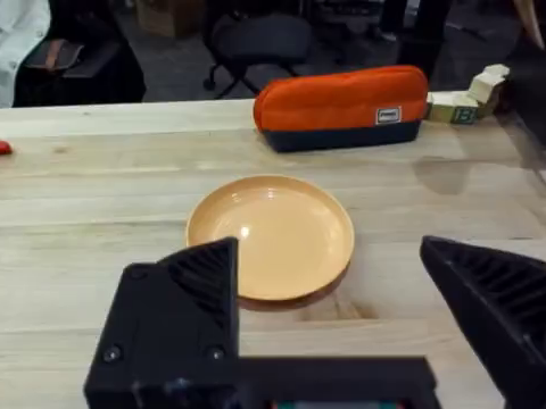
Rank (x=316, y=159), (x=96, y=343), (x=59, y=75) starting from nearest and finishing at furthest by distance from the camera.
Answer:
(x=96, y=343) → (x=316, y=159) → (x=59, y=75)

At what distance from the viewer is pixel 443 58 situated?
2766 mm

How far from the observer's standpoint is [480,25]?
3.10m

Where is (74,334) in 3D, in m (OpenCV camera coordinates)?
(-0.188, 0.123, 0.376)

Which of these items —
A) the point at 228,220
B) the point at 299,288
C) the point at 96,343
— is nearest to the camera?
the point at 96,343

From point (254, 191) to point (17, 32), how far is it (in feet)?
3.32

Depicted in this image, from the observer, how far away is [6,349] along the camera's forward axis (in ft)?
1.19

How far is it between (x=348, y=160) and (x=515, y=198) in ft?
0.66

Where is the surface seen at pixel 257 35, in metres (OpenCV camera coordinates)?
(-0.070, -0.746, 1.840)

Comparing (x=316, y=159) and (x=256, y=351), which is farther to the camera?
(x=316, y=159)

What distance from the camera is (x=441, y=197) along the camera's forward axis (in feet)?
1.71

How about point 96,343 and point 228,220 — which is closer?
point 96,343

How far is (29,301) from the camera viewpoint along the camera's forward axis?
40.0 centimetres

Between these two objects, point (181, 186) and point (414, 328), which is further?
point (181, 186)

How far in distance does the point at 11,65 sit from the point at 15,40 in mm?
76

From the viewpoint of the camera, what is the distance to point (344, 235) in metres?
0.46

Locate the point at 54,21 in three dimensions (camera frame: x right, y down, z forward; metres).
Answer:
(-0.628, -0.528, 1.144)

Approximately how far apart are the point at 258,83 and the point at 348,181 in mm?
1917

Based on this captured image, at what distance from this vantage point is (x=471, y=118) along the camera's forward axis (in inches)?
24.80

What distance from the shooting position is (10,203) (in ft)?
1.64

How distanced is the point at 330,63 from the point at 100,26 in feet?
5.56

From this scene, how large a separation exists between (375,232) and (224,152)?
0.765 ft

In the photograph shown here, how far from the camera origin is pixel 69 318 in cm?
38.8
